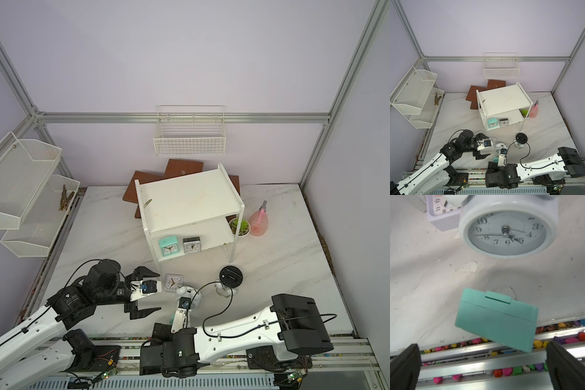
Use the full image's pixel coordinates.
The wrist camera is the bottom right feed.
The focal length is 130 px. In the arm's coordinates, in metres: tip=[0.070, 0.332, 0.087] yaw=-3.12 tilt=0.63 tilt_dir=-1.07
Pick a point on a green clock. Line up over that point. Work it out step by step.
Green clock: pixel (496, 320)
Going straight down, the gripper lands at: (488, 342)
Error right in the picture ≈ 0.007 m
Error up in the picture ≈ 0.016 m
Picture right, in the arm's axes = (cos(yaw), sin(yaw)) = (cos(-3.12), sin(-3.12)) = (-1.000, -0.022)
Picture up, in the arm's axes = (-sin(yaw), cos(yaw)) = (0.022, -1.000)
Move = error right * picture right + error up * picture up = 0.007 * (-1.000, -0.022) + 0.016 * (0.022, -1.000) = (-0.007, -0.016) m
Goal = tip + move = (0.070, 0.332) + (-0.007, -0.016) = (0.063, 0.316) m
Distance to move = sqrt((-0.007)^2 + (-0.016)^2) = 0.017 m
Lined up before the move (within 0.02 m)? 0.017 < 0.02, so yes
